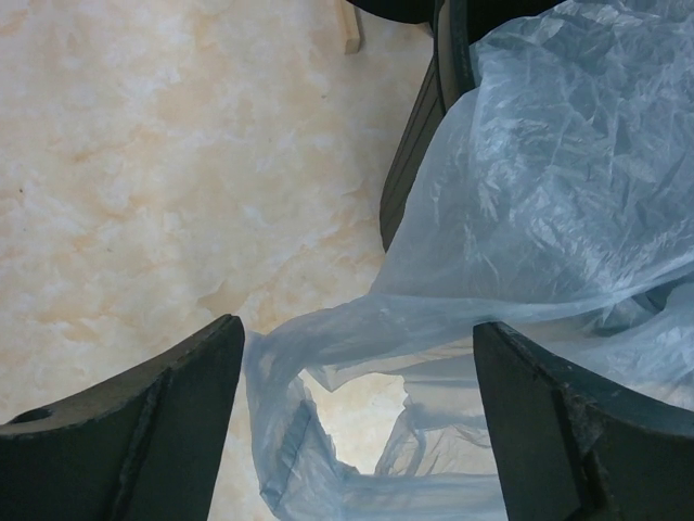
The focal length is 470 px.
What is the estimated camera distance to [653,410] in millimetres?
81

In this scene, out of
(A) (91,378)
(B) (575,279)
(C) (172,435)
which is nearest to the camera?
(C) (172,435)

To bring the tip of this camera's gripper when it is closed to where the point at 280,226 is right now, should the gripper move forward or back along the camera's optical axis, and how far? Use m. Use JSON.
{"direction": "forward", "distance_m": 0.253}

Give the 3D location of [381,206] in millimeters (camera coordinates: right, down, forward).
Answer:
(30, -47, 410)

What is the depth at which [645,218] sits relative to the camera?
133mm

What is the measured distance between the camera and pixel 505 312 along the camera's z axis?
13.3cm

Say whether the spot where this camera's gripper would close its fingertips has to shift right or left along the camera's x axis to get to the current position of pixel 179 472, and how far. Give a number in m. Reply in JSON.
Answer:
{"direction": "left", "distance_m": 0.039}

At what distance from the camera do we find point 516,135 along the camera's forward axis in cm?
13.8

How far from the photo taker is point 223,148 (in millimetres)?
406

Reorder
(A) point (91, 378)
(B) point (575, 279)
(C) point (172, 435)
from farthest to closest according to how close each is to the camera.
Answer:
(A) point (91, 378) → (B) point (575, 279) → (C) point (172, 435)

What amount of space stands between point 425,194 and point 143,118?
337 mm

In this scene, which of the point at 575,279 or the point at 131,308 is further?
the point at 131,308

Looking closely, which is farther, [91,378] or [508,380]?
[91,378]

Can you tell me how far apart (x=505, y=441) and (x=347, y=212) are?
311 millimetres

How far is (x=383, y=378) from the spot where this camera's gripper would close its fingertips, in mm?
260

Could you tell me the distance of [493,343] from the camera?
0.418 ft

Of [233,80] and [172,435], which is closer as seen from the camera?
[172,435]

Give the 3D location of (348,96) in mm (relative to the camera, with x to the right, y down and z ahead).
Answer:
(2, -149, 424)

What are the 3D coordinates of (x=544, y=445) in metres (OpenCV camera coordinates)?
(0.039, 0.036, 0.090)

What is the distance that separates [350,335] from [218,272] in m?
0.271

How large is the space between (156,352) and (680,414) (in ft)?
1.207

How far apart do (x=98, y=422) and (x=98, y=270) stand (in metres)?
0.353

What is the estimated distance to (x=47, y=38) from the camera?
40.2cm

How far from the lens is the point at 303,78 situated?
42.2cm

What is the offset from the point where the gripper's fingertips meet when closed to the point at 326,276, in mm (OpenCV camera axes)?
(-20, -6, 251)

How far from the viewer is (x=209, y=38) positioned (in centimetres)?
41.7

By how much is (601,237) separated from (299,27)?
0.381 m
